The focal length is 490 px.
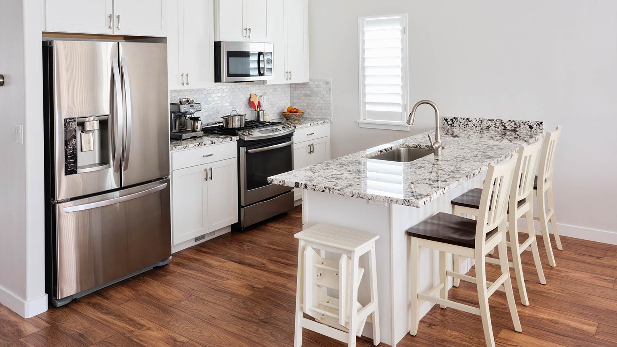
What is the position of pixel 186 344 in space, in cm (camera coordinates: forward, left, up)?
(267, 66, -93)

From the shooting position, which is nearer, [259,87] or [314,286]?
[314,286]

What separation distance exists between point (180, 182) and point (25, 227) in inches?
47.9

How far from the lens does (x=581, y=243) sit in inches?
165

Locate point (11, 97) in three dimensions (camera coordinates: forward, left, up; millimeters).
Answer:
(2951, 1788, 455)

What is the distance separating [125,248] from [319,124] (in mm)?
2694

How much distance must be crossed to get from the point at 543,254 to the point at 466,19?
2217mm

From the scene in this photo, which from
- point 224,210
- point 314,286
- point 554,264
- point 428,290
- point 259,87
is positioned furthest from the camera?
point 259,87

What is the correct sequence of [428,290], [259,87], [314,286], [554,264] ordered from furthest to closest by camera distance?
[259,87] → [554,264] → [428,290] → [314,286]

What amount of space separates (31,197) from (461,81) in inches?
147

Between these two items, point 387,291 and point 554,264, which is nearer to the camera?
point 387,291

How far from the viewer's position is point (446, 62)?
4.74 meters

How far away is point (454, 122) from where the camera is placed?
4.75 meters

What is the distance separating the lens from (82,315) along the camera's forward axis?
9.87 ft

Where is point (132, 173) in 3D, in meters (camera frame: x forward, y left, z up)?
(3.39, 1.22, 0.00)

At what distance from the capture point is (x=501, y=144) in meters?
3.70

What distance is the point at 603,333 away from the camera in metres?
2.72

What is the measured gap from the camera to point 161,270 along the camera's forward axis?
12.3 ft

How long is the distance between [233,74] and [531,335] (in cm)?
319

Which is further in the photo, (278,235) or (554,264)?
(278,235)

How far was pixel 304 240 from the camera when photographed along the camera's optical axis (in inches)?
98.0

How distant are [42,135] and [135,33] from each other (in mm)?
975

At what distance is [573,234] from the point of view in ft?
14.2
